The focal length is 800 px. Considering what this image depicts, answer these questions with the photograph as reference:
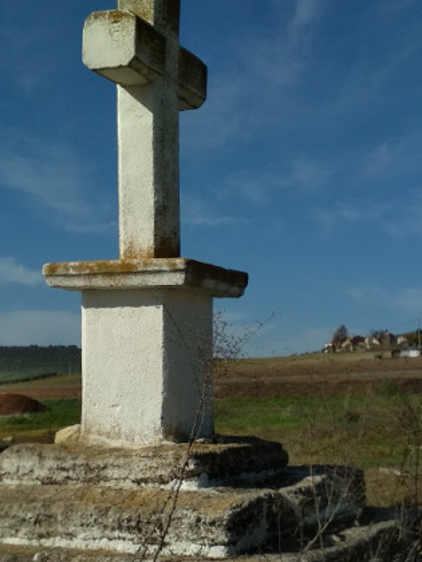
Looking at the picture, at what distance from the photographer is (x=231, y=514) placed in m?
3.42

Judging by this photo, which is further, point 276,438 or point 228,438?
point 276,438

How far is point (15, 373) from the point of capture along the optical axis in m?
54.2

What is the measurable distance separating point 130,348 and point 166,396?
315mm

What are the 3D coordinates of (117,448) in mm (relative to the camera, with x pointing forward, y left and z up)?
(4035, 475, -851)

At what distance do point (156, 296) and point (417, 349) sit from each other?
3890 cm

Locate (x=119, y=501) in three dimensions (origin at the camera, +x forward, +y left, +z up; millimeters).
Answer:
(3704, 425, -1027)

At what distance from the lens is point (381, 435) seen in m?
10.9

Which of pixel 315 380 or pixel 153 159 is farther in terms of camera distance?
pixel 315 380

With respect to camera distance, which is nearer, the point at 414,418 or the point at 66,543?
the point at 66,543

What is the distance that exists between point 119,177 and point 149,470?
1579 millimetres

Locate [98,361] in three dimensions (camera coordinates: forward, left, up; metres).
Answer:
(4.19, 0.59, -0.42)

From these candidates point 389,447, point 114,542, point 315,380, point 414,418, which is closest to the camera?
point 114,542

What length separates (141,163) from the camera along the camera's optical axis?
4.31 m

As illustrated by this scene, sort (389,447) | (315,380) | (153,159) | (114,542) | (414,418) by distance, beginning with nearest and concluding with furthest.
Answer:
(114,542), (153,159), (414,418), (389,447), (315,380)

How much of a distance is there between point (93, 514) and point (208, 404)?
929 mm

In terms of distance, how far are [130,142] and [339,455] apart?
6.27 m

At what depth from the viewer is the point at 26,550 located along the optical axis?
147 inches

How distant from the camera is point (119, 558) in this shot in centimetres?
346

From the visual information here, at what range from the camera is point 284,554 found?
341cm

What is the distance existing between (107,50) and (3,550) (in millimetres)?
2518

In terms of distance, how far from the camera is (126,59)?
412 centimetres

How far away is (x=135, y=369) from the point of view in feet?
13.4
